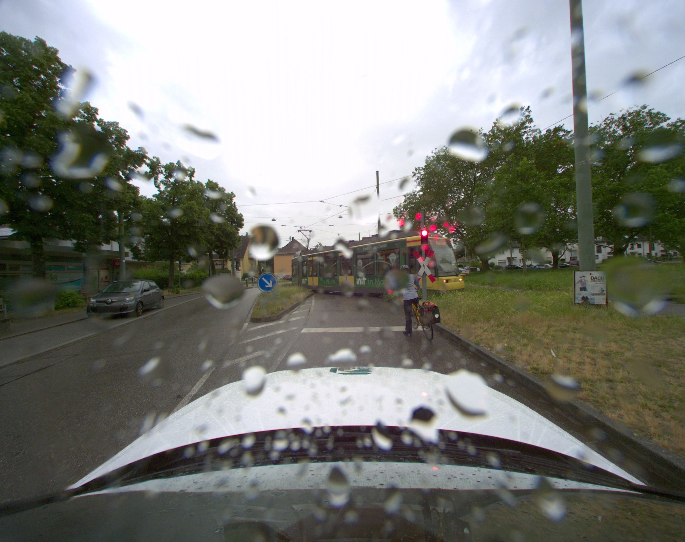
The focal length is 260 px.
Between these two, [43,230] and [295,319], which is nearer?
[295,319]

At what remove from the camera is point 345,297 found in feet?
48.1

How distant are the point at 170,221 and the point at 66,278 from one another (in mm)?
8462

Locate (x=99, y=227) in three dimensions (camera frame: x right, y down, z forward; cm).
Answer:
(-1466, -247, 1518)

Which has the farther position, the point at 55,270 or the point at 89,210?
the point at 55,270

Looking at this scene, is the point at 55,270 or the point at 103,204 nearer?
the point at 103,204

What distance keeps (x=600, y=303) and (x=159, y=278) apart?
111 ft

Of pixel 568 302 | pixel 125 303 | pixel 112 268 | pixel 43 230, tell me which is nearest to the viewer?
pixel 568 302

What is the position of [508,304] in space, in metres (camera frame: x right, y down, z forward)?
(4.50, 0.97, 7.18)

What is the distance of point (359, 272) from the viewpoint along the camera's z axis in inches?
611

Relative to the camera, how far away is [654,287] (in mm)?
10421

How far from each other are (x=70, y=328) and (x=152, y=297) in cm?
371

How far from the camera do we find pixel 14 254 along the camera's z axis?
16.1m

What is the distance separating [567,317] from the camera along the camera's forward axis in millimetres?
6136

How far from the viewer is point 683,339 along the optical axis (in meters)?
4.40

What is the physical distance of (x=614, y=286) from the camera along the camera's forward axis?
37.0 feet

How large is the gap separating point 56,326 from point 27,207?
302 inches

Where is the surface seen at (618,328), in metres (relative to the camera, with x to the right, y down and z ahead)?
(5.33, 1.15, 5.05)

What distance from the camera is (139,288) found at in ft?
35.8

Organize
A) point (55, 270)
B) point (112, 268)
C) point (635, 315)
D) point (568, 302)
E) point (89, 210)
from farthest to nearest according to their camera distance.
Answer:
point (112, 268) → point (55, 270) → point (89, 210) → point (568, 302) → point (635, 315)

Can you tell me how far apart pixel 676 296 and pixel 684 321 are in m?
5.44

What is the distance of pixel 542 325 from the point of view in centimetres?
568

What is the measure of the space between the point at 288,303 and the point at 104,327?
7.12 meters
